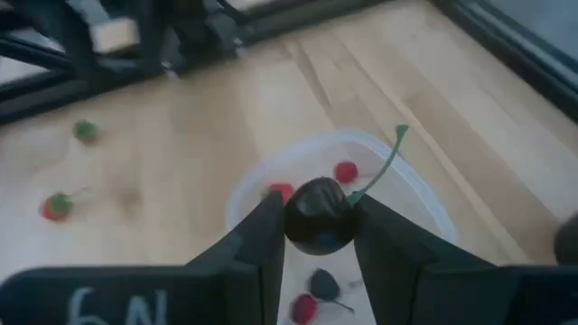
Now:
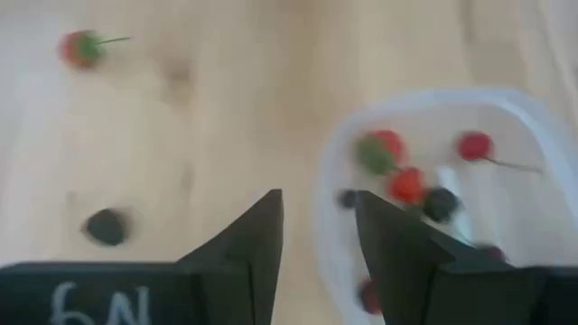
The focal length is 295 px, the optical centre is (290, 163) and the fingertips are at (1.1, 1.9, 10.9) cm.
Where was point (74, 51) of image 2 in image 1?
[52, 208]
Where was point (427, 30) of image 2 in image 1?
[296, 107]
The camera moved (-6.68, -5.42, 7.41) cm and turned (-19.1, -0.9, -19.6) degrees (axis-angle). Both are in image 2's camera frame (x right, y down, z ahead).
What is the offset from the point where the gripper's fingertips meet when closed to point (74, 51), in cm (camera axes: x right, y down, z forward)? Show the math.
Same point in image 1: (52, 208)
Lens distortion: small
Without the rotation = (52, 208) rotated by (19.1, 0.9, 19.6) degrees = (63, 25)
Disparity in y = 25 - 51 = -26 px
Pixels from centre = 25 - 163 = -138 px
Depth = (focal length * move down - pixels from centre * move ahead) / disparity = (295 * (-5.42) - (-138) * 7.41) / (-26) = (-1598.9 - (-1022.58)) / (-26) = -576.32 / (-26) = 22.2 cm
Right of the camera: about -16.5 cm
Down from the camera: about -8.6 cm
Offset = (right, down, depth) - fingertips = (-16.5, -8.6, 22.2) - (1.1, 1.9, 10.9) = (-17.6, -10.5, 11.3) cm
Between the fingers? no
